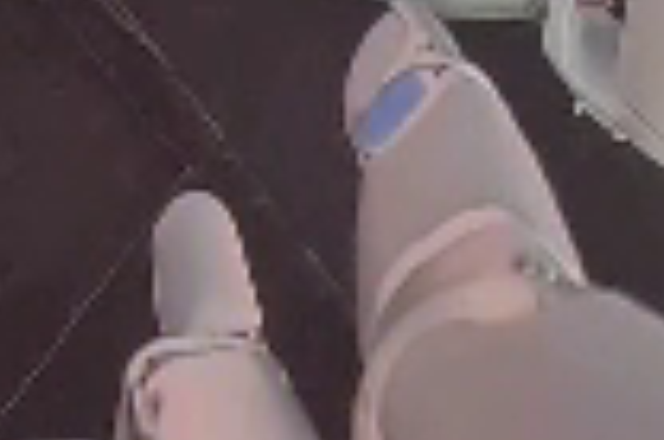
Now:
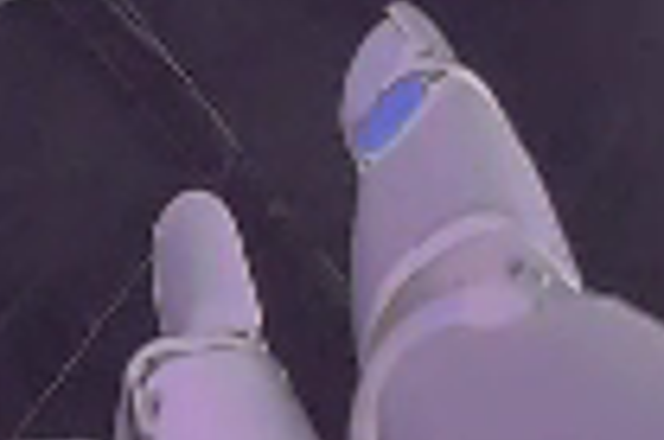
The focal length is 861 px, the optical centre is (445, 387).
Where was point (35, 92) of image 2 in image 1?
[17, 80]
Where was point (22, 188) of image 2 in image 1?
[3, 176]
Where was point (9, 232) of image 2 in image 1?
out of view
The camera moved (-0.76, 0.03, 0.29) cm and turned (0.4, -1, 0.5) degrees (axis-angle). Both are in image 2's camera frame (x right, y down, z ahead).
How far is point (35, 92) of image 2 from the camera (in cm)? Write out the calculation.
In image 1: (17, 80)
Lens distortion: too large to triangulate
Estimated depth ≈ 80.0 cm
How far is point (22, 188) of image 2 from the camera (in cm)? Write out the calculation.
In image 1: (3, 176)
Lens distortion: too large to triangulate
Estimated depth ≈ 77.7 cm
